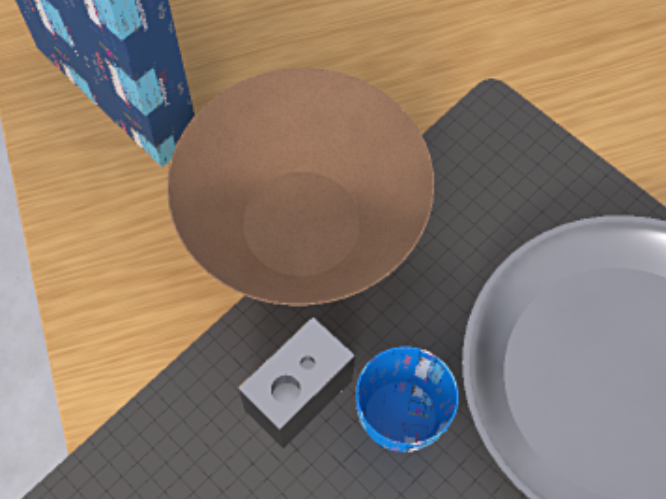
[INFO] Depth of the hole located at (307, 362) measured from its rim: 0.8cm
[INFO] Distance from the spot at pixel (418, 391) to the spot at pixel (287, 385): 9.5cm
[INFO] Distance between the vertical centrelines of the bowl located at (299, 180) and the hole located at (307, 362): 12.3cm
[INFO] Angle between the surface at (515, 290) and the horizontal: 31°
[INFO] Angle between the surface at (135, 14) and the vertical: 0°
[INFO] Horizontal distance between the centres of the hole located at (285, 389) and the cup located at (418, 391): 7.5cm
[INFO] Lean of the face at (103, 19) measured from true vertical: 0°
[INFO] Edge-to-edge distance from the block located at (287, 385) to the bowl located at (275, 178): 0.8cm
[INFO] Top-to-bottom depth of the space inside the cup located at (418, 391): 5.0cm
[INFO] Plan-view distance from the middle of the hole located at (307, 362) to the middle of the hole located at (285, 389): 2.2cm
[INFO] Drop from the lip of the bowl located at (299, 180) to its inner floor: 6.3cm
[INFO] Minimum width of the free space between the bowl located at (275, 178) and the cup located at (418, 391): 4.0cm
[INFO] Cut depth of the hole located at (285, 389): 1.7cm
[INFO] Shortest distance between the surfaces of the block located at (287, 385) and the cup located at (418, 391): 0.9cm
